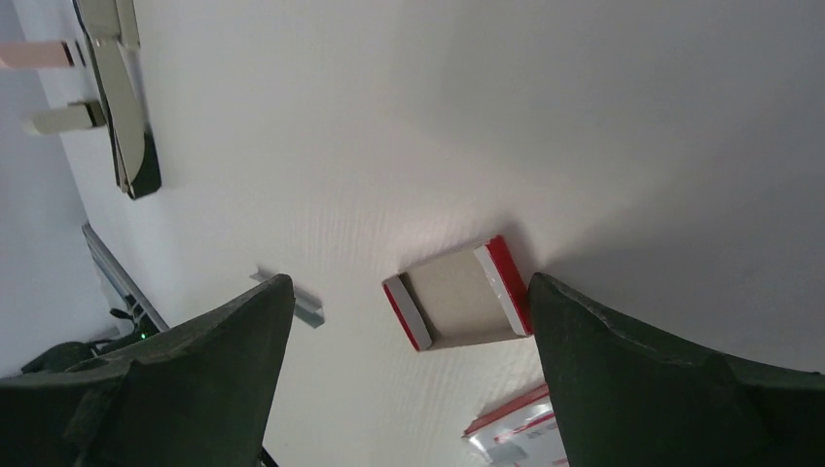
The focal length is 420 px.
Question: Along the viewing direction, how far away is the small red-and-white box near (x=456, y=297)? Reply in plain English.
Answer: The camera is 18 cm from the small red-and-white box near (x=456, y=297).

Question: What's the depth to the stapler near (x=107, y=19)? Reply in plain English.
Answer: Depth: 30 cm.

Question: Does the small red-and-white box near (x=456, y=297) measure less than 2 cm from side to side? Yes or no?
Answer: No.

